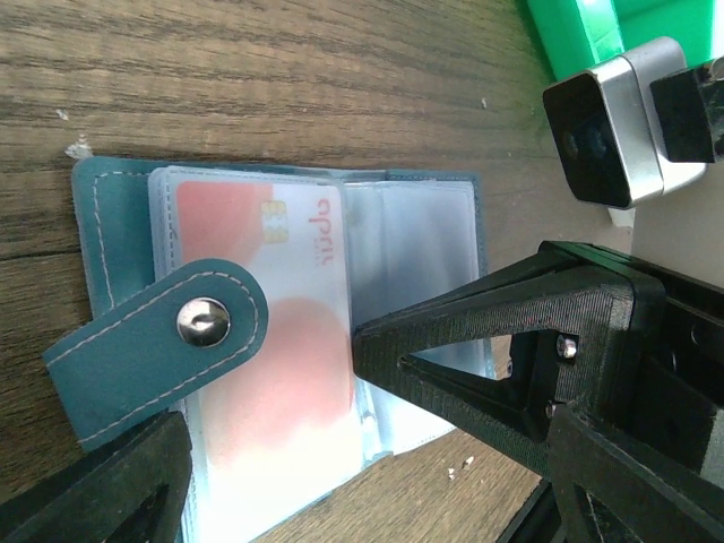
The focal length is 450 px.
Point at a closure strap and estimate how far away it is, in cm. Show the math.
Location: (136, 356)
Endpoints: (62, 403), (259, 287)
Apparent size = √((259 - 62)² + (403 - 287)²) = 229 px
Actual size ≈ 4.0 cm
Distance from the camera = focal length × actual size / apparent size = 450 × 4.0 / 229 = 7.9 cm
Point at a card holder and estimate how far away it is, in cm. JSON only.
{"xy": [113, 215], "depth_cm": 9.7}
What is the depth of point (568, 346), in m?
0.12
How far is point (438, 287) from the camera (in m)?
0.18
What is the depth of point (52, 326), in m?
0.09
